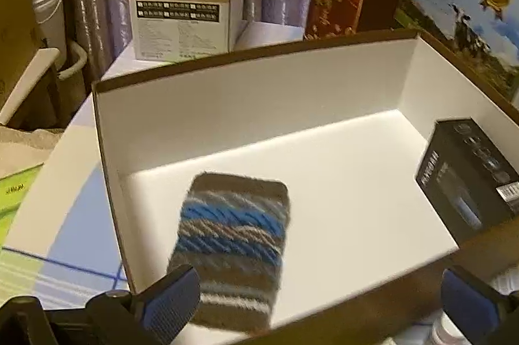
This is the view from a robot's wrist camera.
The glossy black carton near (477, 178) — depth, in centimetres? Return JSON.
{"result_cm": 35.8}
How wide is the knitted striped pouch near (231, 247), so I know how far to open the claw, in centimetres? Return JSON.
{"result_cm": 9.1}
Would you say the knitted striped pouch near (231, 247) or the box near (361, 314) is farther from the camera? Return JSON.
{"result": "knitted striped pouch"}
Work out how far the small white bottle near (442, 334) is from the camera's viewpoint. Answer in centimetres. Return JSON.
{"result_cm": 29.6}
